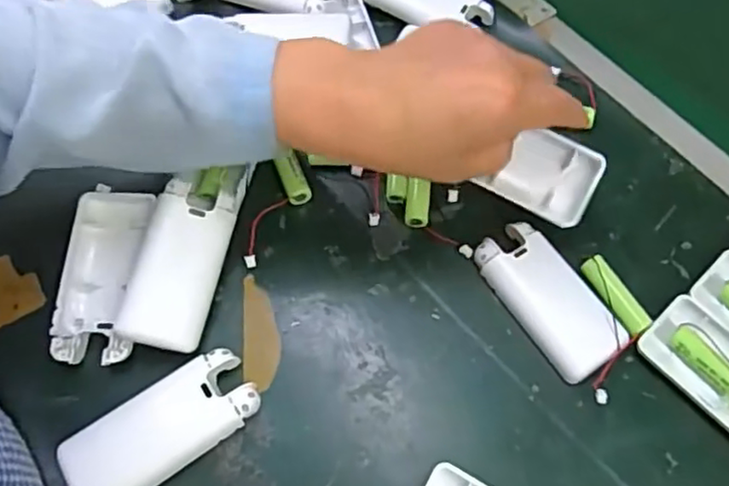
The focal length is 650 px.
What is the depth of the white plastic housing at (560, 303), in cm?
37.0
